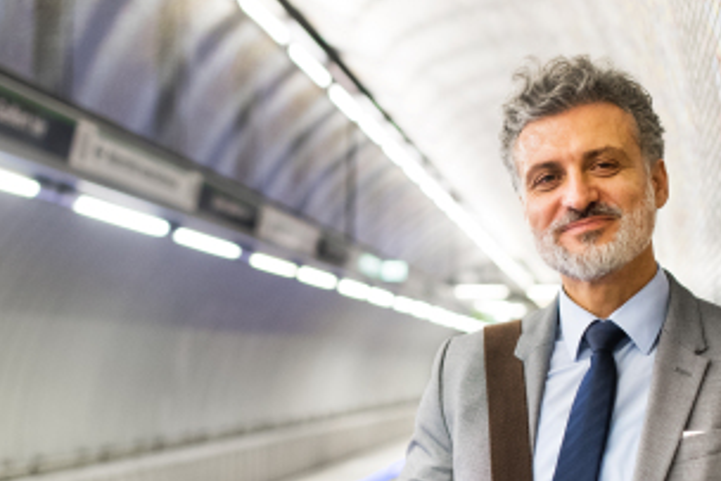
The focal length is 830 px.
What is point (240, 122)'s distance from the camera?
11293mm

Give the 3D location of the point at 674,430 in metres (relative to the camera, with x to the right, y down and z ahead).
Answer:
(0.63, 0.38, 1.65)

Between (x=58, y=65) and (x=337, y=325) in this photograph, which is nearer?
(x=58, y=65)

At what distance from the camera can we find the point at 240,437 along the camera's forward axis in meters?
14.4

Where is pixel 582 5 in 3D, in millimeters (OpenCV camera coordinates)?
(1527, -1601, 5955)

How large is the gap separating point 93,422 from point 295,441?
21.6 feet

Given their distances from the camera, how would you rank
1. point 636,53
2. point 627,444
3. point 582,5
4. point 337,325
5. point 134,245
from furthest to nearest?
point 337,325
point 134,245
point 582,5
point 636,53
point 627,444

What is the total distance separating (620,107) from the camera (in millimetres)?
1964

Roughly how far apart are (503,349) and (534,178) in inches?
16.4

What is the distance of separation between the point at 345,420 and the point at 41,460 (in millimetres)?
11514

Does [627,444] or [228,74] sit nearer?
[627,444]

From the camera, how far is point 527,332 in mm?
2050

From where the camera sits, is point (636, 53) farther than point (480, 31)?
No

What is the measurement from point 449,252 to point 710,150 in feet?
70.0

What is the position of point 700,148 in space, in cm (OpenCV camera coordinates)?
(126, -34, 316)

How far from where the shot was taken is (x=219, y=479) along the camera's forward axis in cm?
1299

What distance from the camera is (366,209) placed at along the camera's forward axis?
1694 centimetres

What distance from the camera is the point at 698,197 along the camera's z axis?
3742 mm

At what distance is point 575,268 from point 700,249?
2.50 m

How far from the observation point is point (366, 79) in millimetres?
9744

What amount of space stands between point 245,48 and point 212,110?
889 millimetres

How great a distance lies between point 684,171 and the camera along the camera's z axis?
4117 millimetres

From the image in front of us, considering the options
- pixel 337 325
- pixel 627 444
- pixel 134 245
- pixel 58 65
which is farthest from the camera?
pixel 337 325
